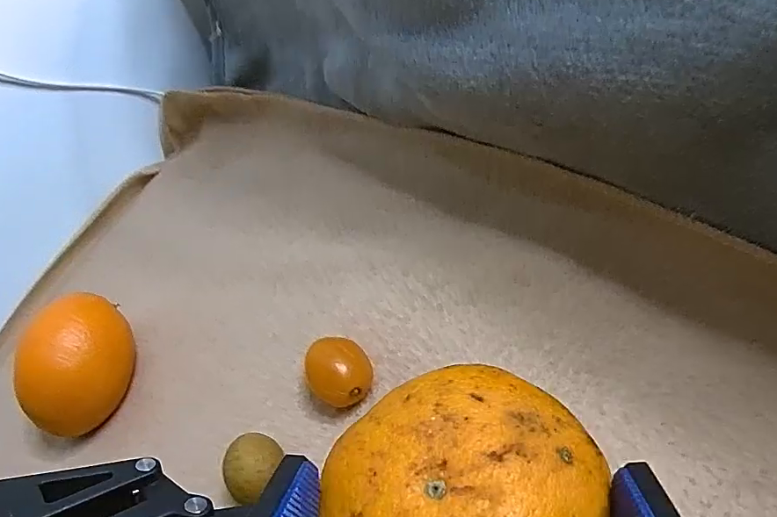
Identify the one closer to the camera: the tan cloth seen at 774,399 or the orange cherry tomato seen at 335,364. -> Going with the tan cloth.
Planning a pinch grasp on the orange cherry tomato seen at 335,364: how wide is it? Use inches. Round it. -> Something like 1 in.
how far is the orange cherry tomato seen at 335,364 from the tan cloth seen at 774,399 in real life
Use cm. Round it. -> My estimate is 15 cm.
